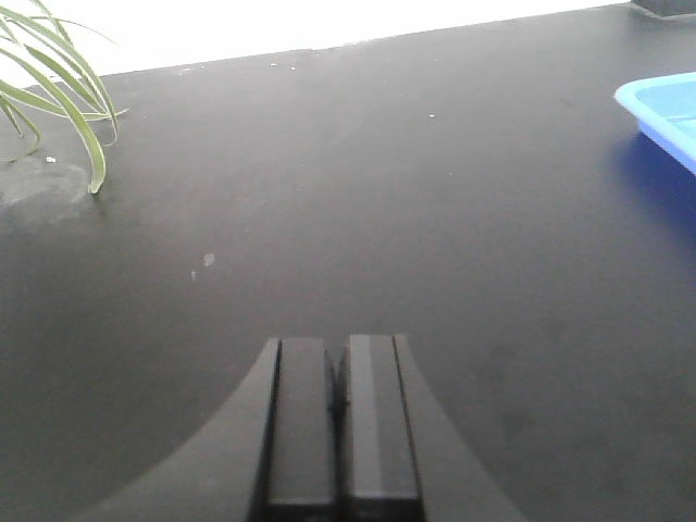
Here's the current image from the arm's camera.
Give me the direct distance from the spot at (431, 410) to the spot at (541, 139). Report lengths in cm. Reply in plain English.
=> A straight line from the spot at (431, 410) to the spot at (541, 139) would be 42.2 centimeters long.
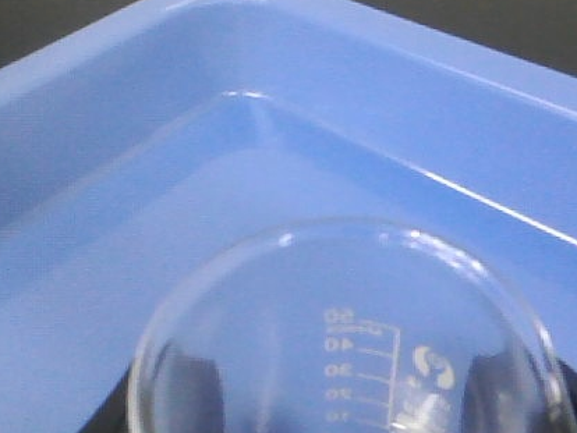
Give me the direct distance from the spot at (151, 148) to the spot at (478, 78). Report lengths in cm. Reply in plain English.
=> A straight line from the spot at (151, 148) to the spot at (478, 78) would be 9.5 centimeters long.
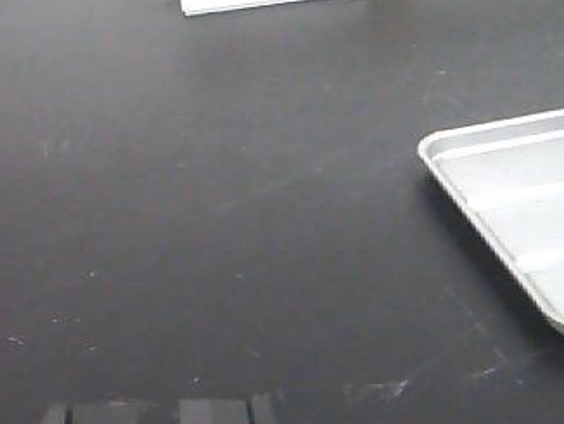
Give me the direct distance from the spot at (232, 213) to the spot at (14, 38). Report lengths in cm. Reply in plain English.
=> A straight line from the spot at (232, 213) to the spot at (14, 38) would be 29.7 centimeters long.
